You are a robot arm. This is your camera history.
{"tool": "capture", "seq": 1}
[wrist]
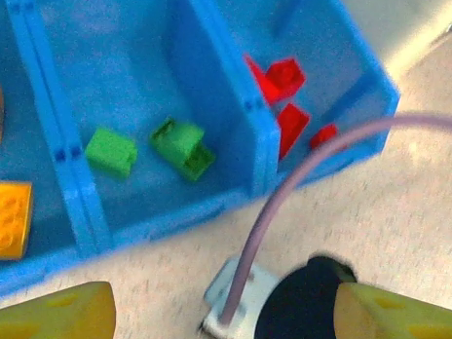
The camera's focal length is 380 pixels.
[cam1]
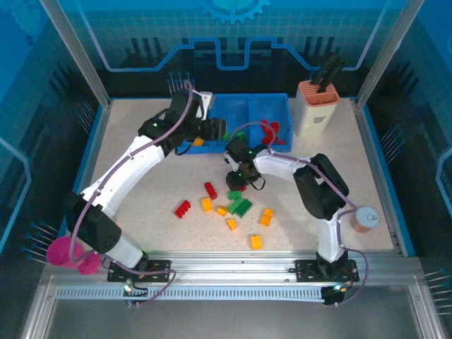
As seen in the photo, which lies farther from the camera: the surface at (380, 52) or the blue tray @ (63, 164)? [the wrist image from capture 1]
The surface at (380, 52).
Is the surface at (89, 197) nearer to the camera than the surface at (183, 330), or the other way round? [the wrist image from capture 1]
Going with the surface at (89, 197).
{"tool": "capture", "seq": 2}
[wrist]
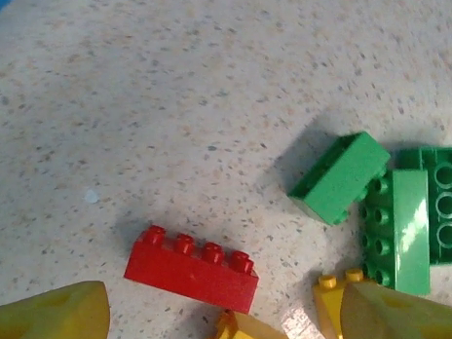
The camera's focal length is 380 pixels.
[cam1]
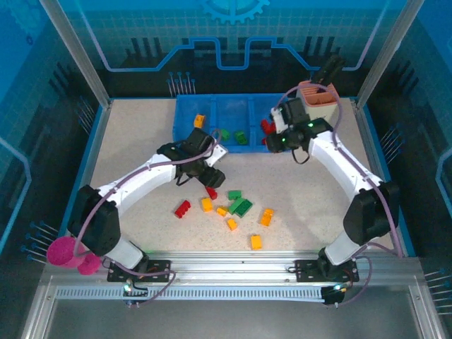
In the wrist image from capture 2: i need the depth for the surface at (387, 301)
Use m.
Depth: 0.079 metres.
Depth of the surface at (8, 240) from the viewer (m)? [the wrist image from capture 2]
Maybe 0.205 metres.
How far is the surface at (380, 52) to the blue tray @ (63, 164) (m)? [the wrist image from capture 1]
My estimate is 0.351 metres.
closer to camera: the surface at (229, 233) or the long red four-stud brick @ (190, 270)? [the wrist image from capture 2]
That would be the long red four-stud brick @ (190, 270).
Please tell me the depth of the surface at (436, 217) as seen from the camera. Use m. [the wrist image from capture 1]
Depth: 0.466 metres.
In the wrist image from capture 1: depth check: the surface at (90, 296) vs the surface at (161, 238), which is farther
The surface at (161, 238) lies farther out.
